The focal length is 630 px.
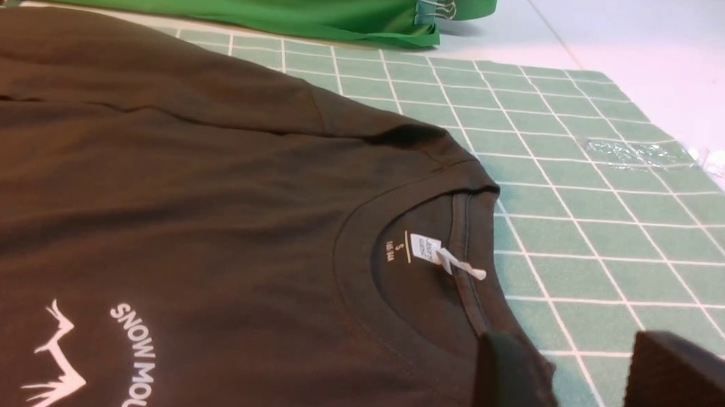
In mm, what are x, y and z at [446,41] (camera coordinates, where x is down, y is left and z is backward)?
(-174, -90, -681)

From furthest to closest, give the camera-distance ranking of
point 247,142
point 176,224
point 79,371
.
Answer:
point 247,142
point 176,224
point 79,371

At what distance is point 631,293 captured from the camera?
1.215 ft

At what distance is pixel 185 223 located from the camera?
1.170ft

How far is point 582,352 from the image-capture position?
325mm

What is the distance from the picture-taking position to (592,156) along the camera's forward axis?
19.96 inches

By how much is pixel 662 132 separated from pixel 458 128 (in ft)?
0.626

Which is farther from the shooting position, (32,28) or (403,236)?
(32,28)

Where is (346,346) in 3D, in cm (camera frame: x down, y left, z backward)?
(6.9, 0.8, -30.2)

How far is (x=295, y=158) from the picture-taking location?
42.8cm

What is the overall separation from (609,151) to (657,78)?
210 millimetres

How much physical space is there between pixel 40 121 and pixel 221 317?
21.4 centimetres

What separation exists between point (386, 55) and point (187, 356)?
416mm

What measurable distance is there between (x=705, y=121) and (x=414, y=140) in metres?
0.310

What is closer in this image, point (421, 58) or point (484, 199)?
point (484, 199)

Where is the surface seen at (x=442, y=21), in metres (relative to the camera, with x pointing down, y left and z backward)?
(-0.209, -0.092, -0.730)

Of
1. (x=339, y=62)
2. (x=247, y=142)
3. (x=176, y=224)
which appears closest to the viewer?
(x=176, y=224)

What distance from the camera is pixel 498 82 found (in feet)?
1.999

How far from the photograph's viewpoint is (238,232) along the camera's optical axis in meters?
0.359

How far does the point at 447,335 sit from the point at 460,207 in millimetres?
118

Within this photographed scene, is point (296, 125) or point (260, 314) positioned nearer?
point (260, 314)

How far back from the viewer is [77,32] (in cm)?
50.5

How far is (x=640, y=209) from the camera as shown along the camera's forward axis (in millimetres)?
451
